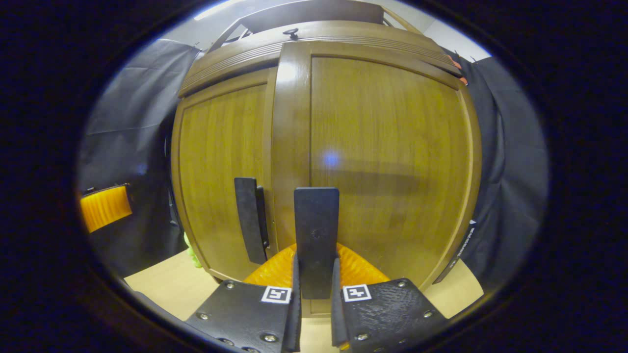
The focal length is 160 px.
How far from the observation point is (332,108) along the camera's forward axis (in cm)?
12.4

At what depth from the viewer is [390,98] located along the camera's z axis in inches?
4.49

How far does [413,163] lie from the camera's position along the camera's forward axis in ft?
0.41

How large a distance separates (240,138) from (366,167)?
0.407 ft

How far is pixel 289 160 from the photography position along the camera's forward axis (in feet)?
0.43

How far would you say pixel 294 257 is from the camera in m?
0.09

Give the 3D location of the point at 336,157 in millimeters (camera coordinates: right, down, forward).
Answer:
(19, -22, 132)

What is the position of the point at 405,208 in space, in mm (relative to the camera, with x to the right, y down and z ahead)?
(88, 31, 133)

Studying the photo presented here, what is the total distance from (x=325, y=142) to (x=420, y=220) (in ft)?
0.43

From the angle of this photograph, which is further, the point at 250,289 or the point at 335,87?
the point at 335,87

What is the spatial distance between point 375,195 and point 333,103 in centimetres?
10.1

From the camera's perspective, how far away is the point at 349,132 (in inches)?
5.01

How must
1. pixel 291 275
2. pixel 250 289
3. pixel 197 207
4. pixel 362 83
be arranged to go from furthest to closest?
pixel 197 207 > pixel 362 83 > pixel 291 275 > pixel 250 289

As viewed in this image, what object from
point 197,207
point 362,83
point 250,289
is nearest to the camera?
point 250,289

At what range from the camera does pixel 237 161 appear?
0.14 metres

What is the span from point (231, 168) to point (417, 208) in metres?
0.20

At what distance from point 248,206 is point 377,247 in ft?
0.46

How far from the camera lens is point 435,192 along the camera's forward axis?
0.13m

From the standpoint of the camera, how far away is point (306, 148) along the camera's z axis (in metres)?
0.13

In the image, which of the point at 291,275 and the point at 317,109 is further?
the point at 317,109

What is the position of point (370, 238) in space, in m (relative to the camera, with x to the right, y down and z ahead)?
(0.056, 0.068, 0.144)

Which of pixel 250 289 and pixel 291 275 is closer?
pixel 250 289

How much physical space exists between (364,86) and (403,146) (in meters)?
0.07
